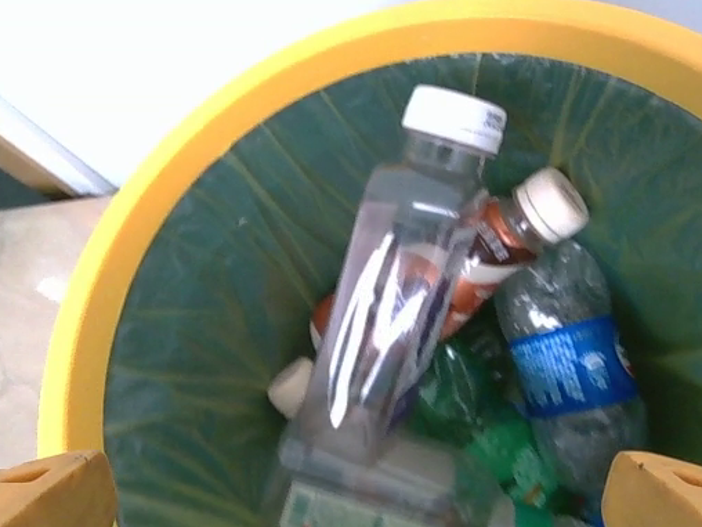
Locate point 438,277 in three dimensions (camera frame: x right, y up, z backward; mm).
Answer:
(36, -6, -222)

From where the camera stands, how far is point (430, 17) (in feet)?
0.723

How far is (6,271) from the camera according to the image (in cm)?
71.2

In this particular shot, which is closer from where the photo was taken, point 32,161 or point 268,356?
point 268,356

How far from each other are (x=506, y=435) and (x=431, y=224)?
138mm

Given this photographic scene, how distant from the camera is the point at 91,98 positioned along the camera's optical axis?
1.938ft

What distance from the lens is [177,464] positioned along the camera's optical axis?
0.225 metres

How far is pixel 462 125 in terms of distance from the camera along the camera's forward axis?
0.208 m

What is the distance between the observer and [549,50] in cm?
21.0

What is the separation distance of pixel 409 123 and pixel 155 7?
0.358 m

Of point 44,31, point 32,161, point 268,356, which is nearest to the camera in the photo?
point 268,356

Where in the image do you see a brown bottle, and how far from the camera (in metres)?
[509, 235], 0.254 metres

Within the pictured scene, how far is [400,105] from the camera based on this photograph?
25.3 cm

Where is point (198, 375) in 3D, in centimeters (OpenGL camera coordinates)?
(-7.2, -5.3, -25.5)

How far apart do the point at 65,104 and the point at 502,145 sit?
53.1cm

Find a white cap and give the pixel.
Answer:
(455, 118)

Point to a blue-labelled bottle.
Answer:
(565, 368)

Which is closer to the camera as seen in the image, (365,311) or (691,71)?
(691,71)

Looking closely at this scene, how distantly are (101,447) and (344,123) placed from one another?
6.76 inches

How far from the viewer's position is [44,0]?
0.479 m

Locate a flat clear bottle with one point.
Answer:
(372,519)
